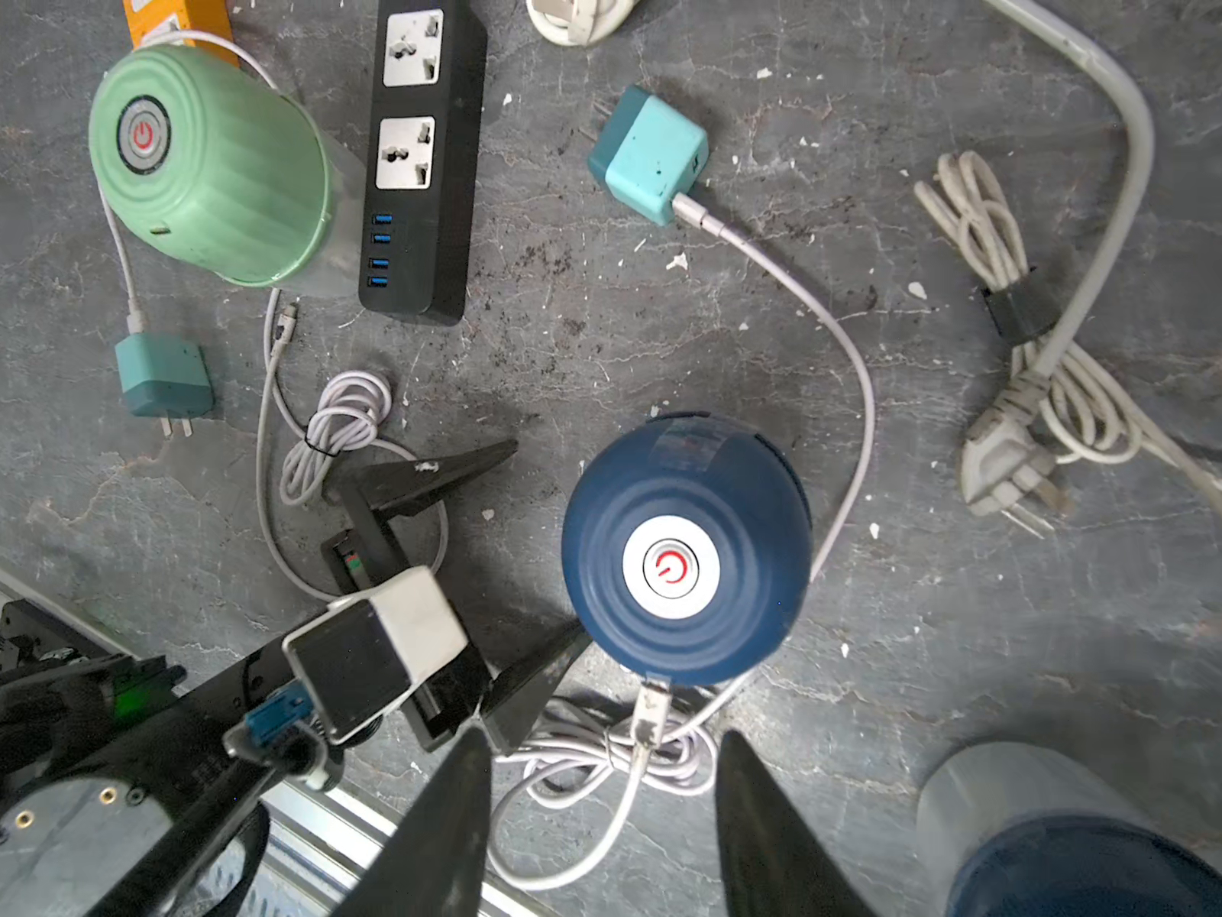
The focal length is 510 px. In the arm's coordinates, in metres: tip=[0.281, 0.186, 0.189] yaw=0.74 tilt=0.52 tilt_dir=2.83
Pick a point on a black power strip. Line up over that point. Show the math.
Black power strip: pixel (429, 40)
Spot straight below the gripper: (669, 636)
Gap right in the picture ~ -0.141 m
Gap up in the picture ~ 0.251 m
Picture right, in the arm's axes = (cos(yaw), sin(yaw)) = (cos(0.74), sin(0.74)) = (0.738, 0.674)
Picture up, in the arm's axes = (-sin(yaw), cos(yaw)) = (-0.674, 0.738)
Move = gap right * picture right + gap up * picture up = -0.141 * (0.738, 0.674) + 0.251 * (-0.674, 0.738) = (-0.273, 0.090) m
New position = tip + move = (0.281, 0.186) + (-0.273, 0.090) = (0.008, 0.276) m
Distance to move = sqrt((-0.273)**2 + 0.090**2) = 0.287 m
Lined up to begin with (within 0.02 m)? 0.287 >= 0.02, so no
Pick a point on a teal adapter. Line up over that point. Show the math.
Teal adapter: pixel (648, 157)
Spot straight below the gripper: (669, 636)
Gap right in the picture ~ -0.025 m
Gap up in the picture ~ 0.180 m
Picture right, in the arm's axes = (cos(yaw), sin(yaw)) = (cos(0.74), sin(0.74)) = (0.738, 0.674)
Picture up, in the arm's axes = (-sin(yaw), cos(yaw)) = (-0.674, 0.738)
Move = gap right * picture right + gap up * picture up = -0.025 * (0.738, 0.674) + 0.180 * (-0.674, 0.738) = (-0.140, 0.116) m
New position = tip + move = (0.281, 0.186) + (-0.140, 0.116) = (0.141, 0.302) m
Distance to move = sqrt((-0.140)**2 + 0.116**2) = 0.182 m
Lined up to begin with (within 0.02 m)? 0.182 >= 0.02, so no
